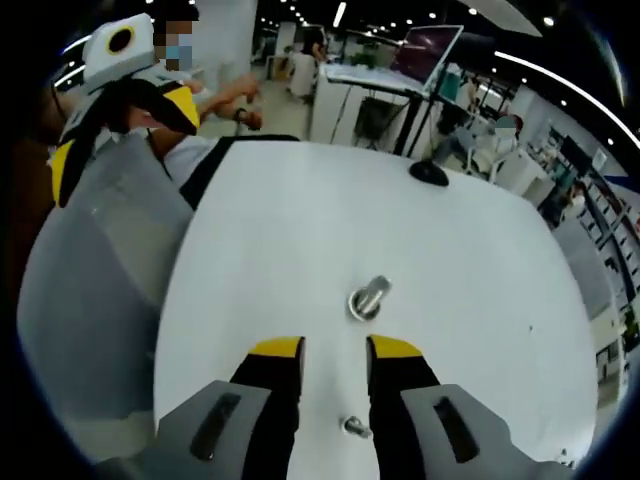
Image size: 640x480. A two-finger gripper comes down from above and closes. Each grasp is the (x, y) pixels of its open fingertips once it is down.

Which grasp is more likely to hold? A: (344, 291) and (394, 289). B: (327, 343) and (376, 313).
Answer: A

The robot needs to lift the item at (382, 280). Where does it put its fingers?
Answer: [[355, 279], [389, 312]]

